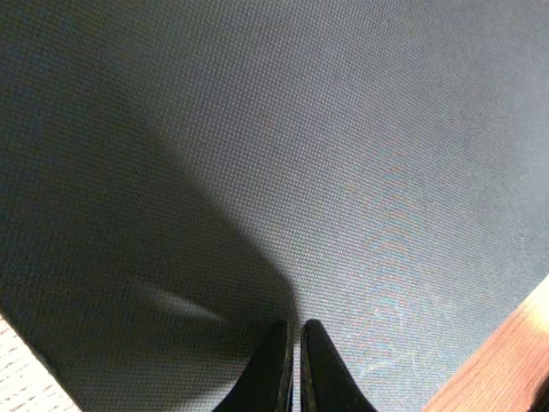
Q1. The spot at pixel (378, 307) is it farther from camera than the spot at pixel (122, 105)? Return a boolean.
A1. True

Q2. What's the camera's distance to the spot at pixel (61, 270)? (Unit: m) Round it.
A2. Around 0.07 m.

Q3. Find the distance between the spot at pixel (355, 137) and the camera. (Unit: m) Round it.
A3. That's 0.10 m.

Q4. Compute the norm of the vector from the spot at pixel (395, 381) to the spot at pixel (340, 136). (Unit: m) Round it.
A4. Roughly 0.08 m in a straight line.

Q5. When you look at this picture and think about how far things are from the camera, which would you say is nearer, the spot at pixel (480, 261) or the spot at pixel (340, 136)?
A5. The spot at pixel (340, 136) is in front.

